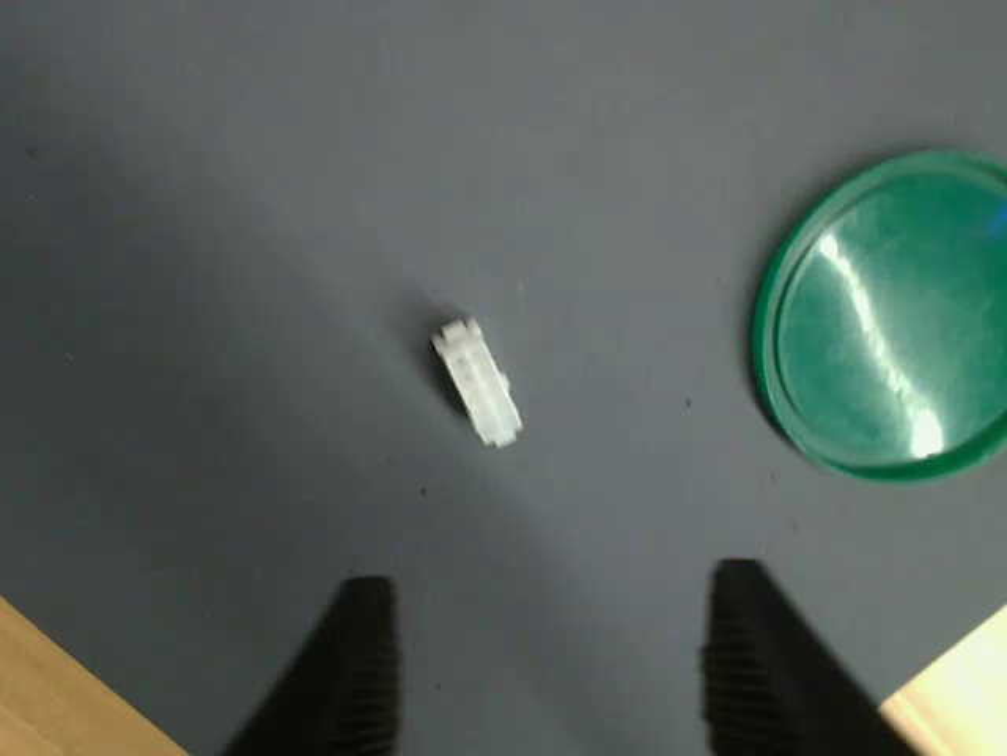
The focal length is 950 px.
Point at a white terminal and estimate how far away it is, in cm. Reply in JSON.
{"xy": [475, 381], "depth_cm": 22.1}
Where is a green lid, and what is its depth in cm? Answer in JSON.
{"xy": [885, 314], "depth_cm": 25.0}
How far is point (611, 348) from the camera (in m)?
0.24
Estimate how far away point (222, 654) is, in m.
0.25
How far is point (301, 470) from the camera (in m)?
0.24
